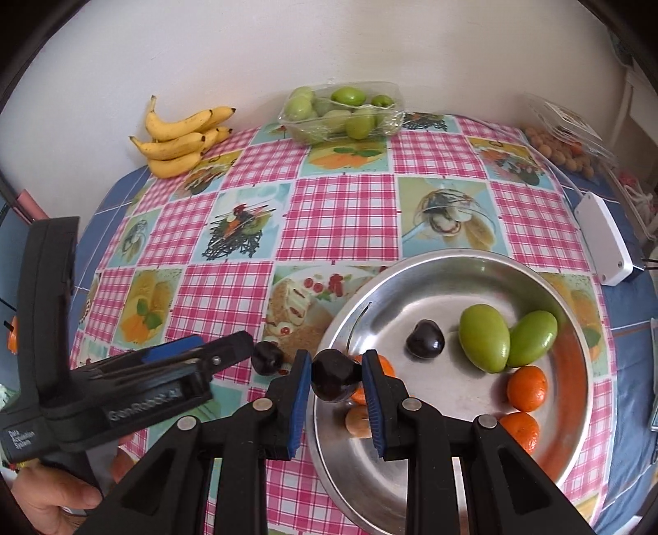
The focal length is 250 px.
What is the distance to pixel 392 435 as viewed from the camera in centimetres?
7.0

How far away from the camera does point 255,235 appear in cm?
27.9

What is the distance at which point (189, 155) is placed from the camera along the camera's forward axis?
14.72 inches

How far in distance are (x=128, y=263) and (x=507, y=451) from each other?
1.580 ft

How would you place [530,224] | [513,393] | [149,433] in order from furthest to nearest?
[530,224] → [149,433] → [513,393]

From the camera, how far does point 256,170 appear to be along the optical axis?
0.33 meters

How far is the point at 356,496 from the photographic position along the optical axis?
0.13 m

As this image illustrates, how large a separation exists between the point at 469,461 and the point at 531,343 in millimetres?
138

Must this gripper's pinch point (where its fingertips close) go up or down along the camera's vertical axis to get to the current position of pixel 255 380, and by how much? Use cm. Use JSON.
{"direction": "down", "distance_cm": 4.3}

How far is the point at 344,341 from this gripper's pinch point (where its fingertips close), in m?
0.06

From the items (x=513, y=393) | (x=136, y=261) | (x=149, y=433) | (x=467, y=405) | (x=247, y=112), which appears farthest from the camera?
(x=247, y=112)

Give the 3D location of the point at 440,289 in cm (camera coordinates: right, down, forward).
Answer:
(9.1, 0.0, 20.3)

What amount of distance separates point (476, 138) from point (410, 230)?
0.24m

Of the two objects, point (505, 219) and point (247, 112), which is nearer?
point (505, 219)

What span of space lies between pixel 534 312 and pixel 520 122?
1.355 ft

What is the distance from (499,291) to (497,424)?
162 millimetres

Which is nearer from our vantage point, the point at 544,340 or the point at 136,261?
the point at 544,340

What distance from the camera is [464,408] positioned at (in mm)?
163

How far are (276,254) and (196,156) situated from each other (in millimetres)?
317

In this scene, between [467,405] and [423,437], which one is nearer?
[423,437]

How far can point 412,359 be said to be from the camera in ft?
0.62

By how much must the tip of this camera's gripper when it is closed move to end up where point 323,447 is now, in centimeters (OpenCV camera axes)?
(-0.8, 6.9, 1.6)

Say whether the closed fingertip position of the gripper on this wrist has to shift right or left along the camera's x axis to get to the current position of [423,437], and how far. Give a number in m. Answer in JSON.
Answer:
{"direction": "right", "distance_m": 0.026}

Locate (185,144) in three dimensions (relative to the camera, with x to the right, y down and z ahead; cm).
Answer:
(-27.0, -26.5, 34.6)

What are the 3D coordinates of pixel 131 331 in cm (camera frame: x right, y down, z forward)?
(-26.8, 5.6, 25.3)

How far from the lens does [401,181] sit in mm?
275

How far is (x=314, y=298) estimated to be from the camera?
0.23 meters
